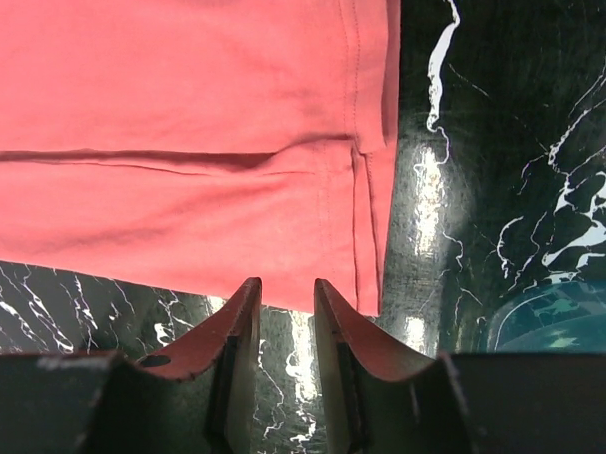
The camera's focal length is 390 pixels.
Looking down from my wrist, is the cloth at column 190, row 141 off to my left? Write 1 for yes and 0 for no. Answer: 1
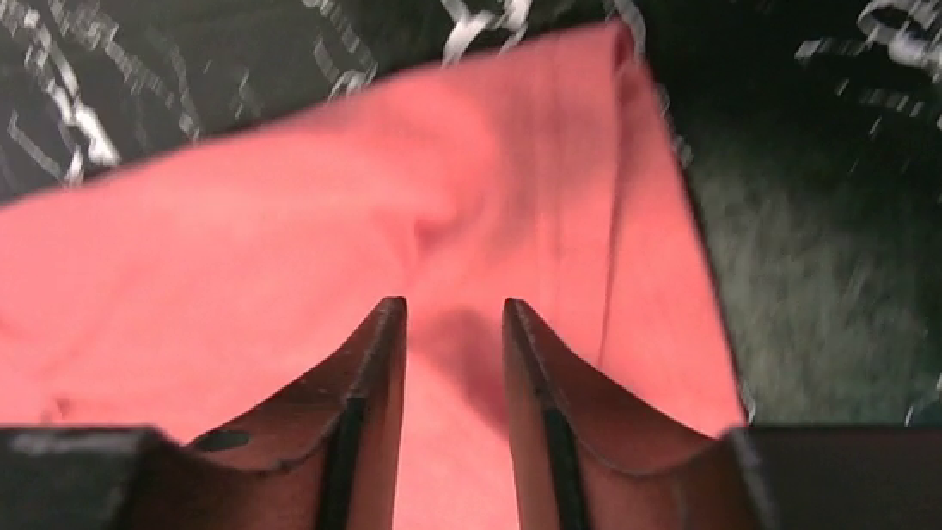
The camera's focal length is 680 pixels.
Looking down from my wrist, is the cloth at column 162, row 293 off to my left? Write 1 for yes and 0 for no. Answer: 1
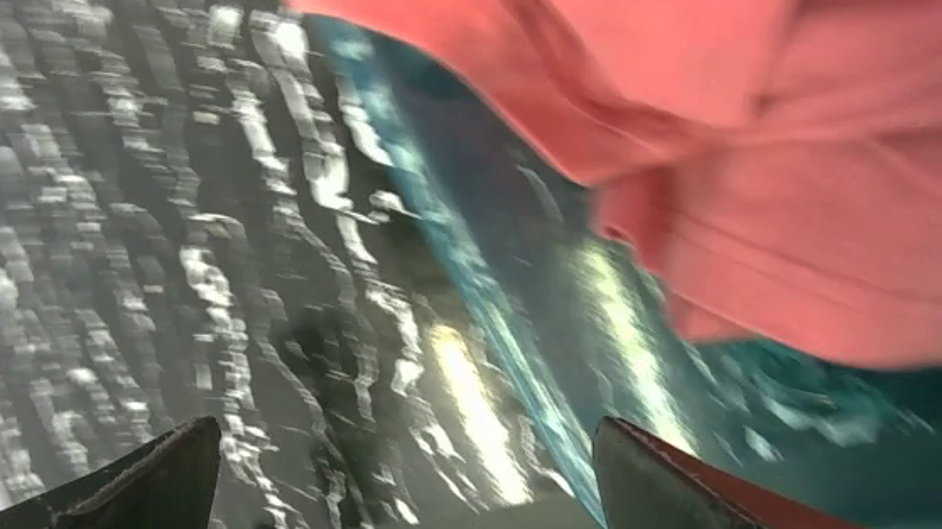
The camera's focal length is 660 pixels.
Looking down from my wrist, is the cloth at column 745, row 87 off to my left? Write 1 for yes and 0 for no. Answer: 0
